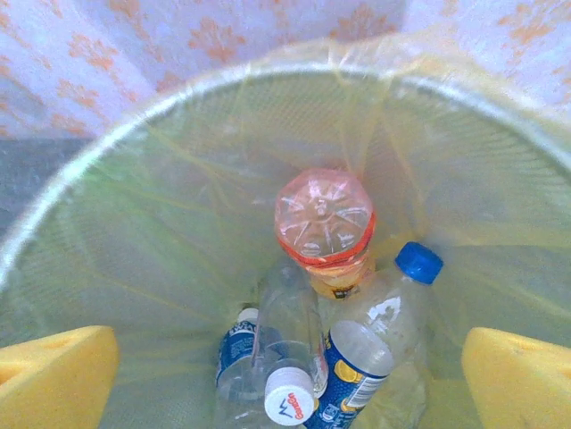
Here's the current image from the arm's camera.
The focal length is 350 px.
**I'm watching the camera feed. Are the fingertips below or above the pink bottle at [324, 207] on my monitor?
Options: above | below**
below

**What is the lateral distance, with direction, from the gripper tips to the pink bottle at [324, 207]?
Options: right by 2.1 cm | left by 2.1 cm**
right by 2.1 cm

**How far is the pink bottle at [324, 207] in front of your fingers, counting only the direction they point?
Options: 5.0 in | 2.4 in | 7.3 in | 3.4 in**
5.0 in

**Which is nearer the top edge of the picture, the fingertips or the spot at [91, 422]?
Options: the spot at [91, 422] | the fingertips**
the fingertips

